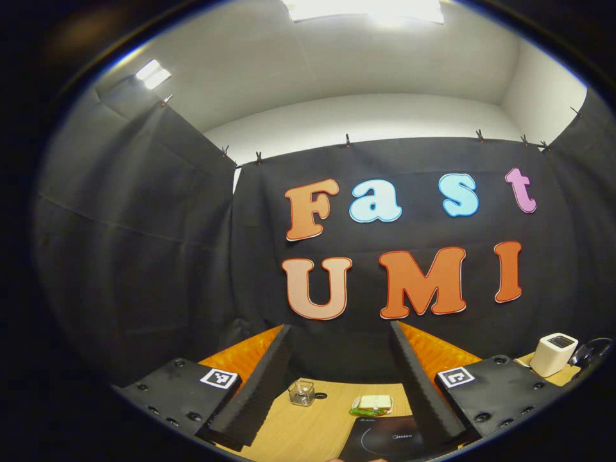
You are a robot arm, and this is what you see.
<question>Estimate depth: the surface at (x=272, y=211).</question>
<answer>The surface at (x=272, y=211) sits 0.959 m from the camera.</answer>
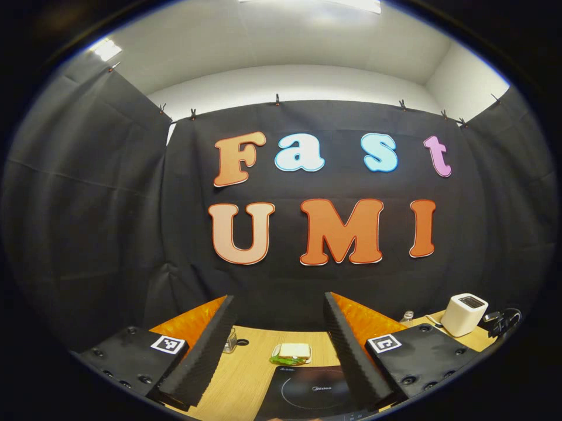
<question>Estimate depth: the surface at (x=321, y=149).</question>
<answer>The surface at (x=321, y=149) sits 0.762 m from the camera.</answer>
